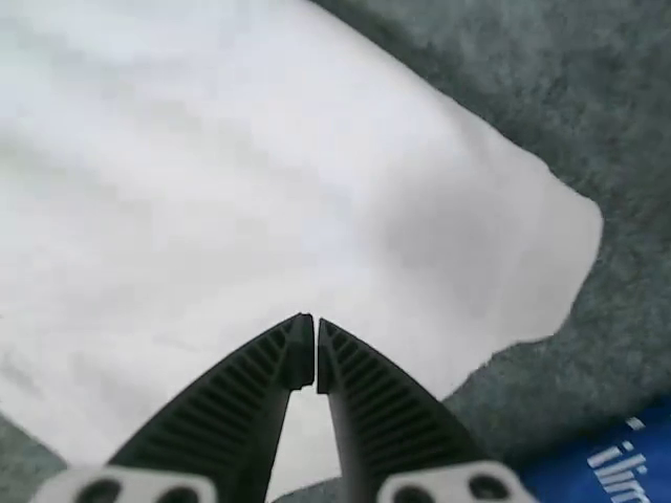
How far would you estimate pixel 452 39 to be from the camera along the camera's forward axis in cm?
14.0

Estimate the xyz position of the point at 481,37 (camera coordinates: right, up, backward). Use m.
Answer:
(0.040, 0.063, -0.140)

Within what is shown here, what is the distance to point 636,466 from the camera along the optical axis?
0.176 m

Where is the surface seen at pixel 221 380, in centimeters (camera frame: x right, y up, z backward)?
(-2.6, -2.8, -10.2)

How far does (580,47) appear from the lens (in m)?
0.141

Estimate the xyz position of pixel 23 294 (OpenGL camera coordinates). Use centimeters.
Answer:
(-11.7, -1.6, -17.2)

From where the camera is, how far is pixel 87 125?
14.9cm

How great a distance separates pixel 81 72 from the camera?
143 millimetres

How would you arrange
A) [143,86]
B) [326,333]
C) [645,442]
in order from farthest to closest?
[645,442] > [143,86] > [326,333]

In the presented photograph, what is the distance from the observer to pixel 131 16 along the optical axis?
0.450ft

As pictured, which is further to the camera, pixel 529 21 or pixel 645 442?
pixel 645 442

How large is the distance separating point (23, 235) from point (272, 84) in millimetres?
101

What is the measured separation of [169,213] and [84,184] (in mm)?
28

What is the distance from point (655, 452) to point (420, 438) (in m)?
0.141

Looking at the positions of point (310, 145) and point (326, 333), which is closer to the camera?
point (326, 333)

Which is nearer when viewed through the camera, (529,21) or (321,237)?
(529,21)

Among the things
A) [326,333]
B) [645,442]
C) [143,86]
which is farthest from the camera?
[645,442]

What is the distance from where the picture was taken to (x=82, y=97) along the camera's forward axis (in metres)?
0.146

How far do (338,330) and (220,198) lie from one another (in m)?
0.066

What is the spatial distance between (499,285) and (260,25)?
11.8 cm

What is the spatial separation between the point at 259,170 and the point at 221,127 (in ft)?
0.057

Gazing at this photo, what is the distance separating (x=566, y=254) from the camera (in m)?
0.168

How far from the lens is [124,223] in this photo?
162 millimetres
